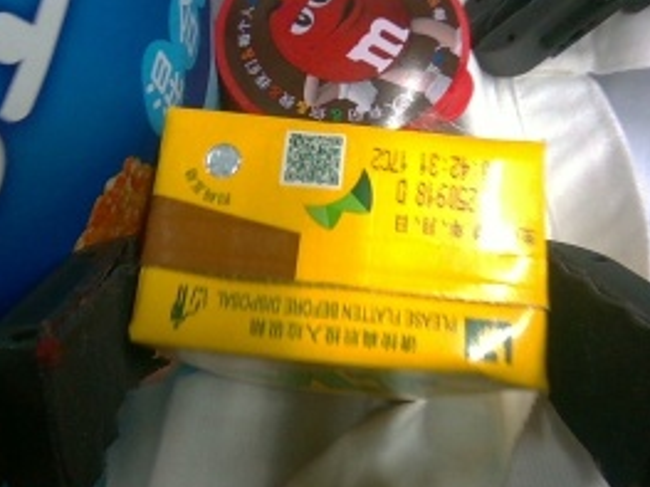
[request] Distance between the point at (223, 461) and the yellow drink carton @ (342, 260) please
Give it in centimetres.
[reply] 12.2 centimetres
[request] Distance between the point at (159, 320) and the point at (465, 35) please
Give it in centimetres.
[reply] 10.7 centimetres
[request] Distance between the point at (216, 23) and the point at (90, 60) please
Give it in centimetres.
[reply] 6.2 centimetres
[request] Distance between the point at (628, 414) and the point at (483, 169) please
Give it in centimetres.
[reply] 3.8 centimetres
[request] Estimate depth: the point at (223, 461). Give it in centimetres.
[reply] 17.1 centimetres
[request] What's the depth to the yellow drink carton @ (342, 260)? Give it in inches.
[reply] 3.0 inches
